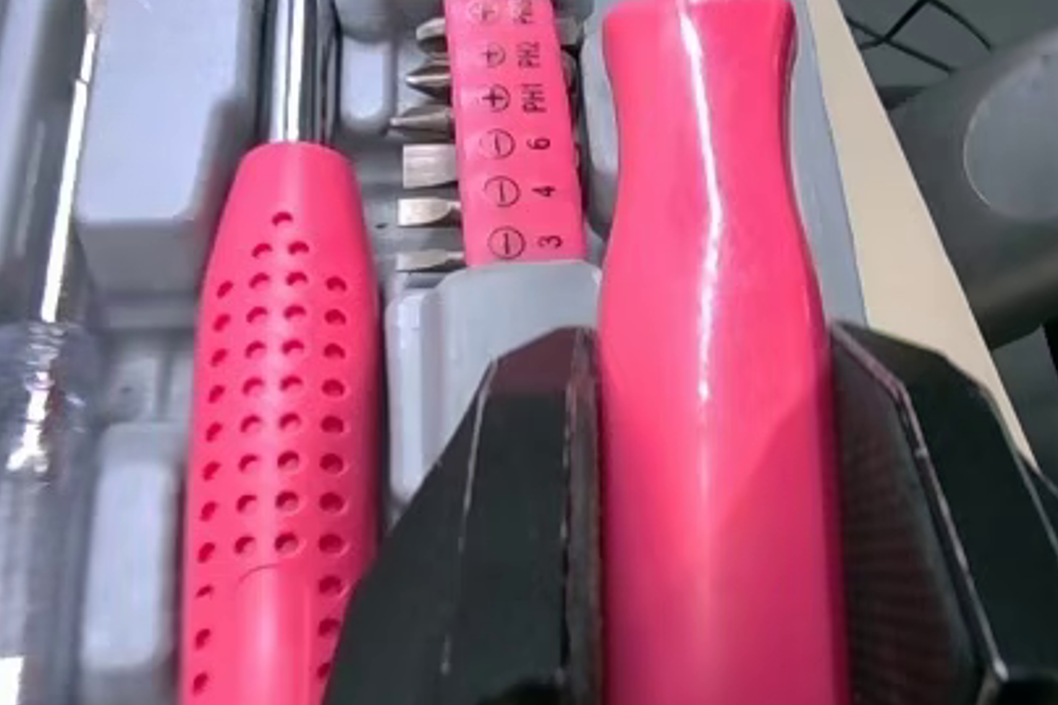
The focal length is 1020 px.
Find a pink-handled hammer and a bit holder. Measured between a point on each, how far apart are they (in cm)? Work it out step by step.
Pink-handled hammer: pixel (286, 284), depth ≈ 10.7 cm
Bit holder: pixel (501, 127), depth ≈ 12.1 cm
Difference across the image ≈ 2.9 cm
Depth difference = 12.1 − 10.7 = 1.4 cm
Total distance = √(difference across the image² + depth difference²) = √(2.9² + 1.4²) = 3.2 cm
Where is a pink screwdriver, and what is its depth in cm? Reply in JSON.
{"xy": [708, 418], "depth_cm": 8.3}
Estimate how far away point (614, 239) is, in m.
0.096
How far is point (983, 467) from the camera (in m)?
0.068
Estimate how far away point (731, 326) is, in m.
0.086
